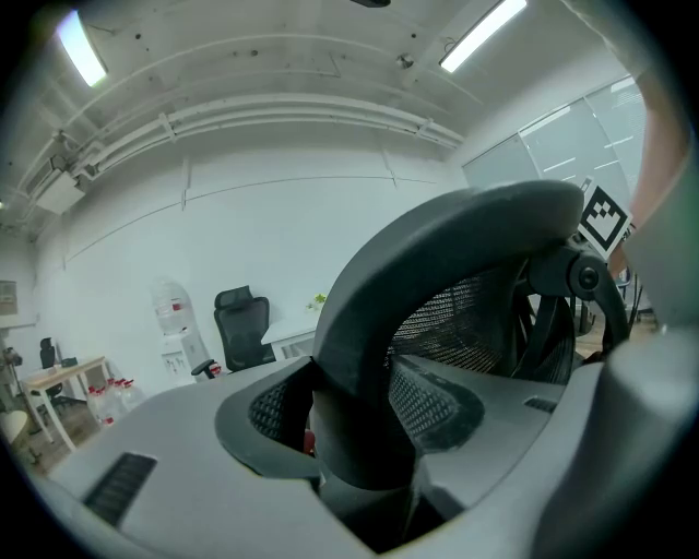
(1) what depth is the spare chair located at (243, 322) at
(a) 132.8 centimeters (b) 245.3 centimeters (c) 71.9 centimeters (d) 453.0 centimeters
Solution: a
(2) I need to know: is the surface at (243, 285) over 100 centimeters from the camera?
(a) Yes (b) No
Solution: a
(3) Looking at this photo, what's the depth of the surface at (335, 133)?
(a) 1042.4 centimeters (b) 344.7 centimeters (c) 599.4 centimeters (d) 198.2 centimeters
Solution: d
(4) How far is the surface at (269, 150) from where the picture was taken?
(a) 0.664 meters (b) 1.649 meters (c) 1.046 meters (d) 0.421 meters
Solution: b
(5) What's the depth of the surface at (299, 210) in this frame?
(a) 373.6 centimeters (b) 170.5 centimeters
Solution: b
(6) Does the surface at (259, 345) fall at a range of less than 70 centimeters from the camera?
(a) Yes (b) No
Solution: b
